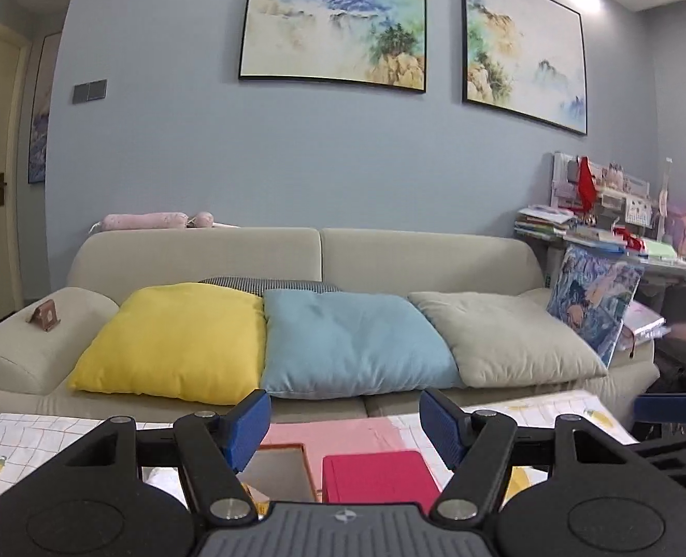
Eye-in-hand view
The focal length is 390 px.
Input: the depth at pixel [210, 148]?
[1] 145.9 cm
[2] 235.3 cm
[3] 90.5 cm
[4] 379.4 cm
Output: [1]
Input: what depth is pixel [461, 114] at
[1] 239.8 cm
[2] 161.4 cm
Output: [2]
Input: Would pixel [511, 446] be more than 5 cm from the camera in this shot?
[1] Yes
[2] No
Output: [1]
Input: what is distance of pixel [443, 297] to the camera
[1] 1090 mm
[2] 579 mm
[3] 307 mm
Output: [1]
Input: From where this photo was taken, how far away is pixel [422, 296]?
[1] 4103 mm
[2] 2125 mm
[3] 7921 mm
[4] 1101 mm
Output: [4]
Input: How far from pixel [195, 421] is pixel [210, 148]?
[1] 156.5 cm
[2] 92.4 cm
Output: [1]
